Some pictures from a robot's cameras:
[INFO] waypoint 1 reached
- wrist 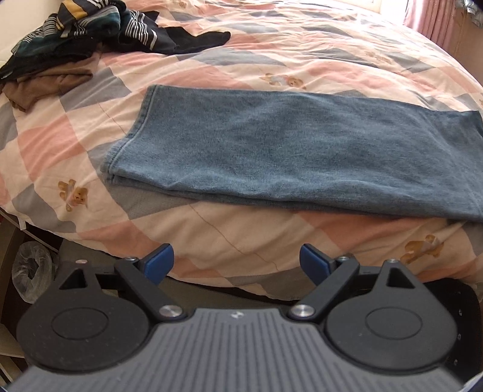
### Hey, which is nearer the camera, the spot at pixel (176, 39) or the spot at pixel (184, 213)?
The spot at pixel (184, 213).

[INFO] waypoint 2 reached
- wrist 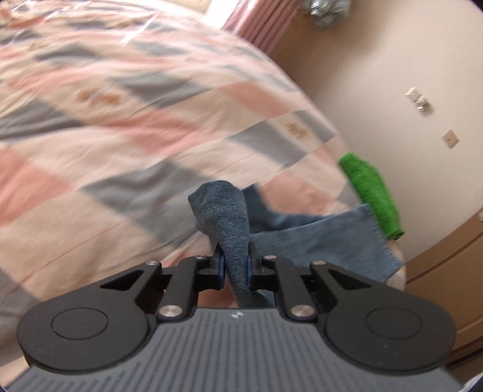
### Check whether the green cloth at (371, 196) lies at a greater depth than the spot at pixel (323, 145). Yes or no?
No.

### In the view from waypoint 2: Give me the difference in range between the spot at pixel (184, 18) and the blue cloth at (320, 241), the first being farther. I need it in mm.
Approximately 592 millimeters.

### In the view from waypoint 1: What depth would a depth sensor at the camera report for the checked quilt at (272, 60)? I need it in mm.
Approximately 378 millimeters.

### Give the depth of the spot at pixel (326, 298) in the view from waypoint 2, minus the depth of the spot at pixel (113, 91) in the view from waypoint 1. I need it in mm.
-266 millimeters.

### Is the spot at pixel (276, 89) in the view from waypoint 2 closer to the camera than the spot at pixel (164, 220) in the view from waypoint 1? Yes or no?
No.

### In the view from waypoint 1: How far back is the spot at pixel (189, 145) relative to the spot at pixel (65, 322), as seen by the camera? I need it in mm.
Approximately 217 millimeters.

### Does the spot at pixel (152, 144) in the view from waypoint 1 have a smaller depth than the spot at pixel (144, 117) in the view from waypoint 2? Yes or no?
Yes.

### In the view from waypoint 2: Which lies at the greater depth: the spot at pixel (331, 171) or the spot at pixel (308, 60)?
The spot at pixel (308, 60).

